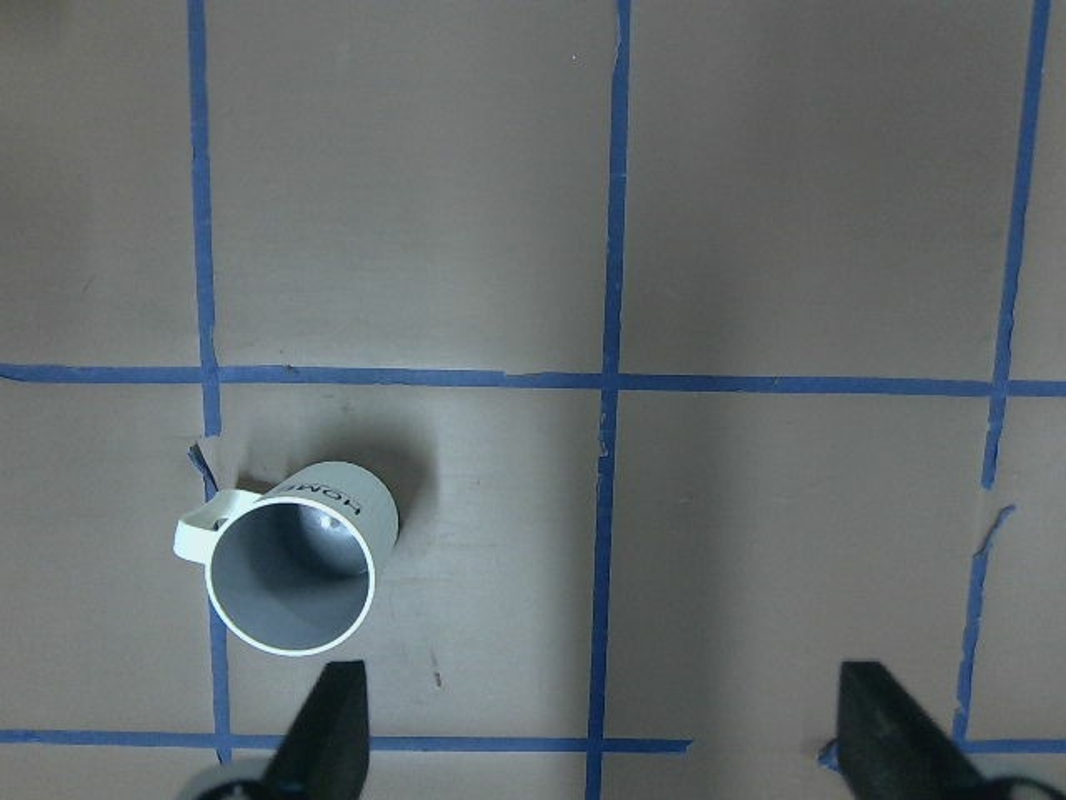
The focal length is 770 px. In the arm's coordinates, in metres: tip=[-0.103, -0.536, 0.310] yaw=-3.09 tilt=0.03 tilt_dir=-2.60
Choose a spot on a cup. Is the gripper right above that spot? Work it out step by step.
Cup: at (293, 557)
Spot straight below the gripper: (547, 446)
Offset right in the image ≈ -0.158 m
Offset up in the image ≈ -0.064 m
Image right, in the arm's axes = (cos(yaw), sin(yaw)) = (cos(-3.09), sin(-3.09)) = (-0.999, -0.052)
Image up, in the arm's axes = (-sin(yaw), cos(yaw)) = (0.052, -0.999)
Move = offset right × image right + offset up × image up = -0.158 × (-0.999, -0.052) + (-0.064) × (0.052, -0.999) = (0.155, 0.072) m
New position = tip + move = (-0.103, -0.536) + (0.155, 0.072) = (0.052, -0.464) m
Length of the move = √(0.155² + 0.072²) = 0.171 m
Lined up (within 0.02 m)? 0.171 ≥ 0.02, so no
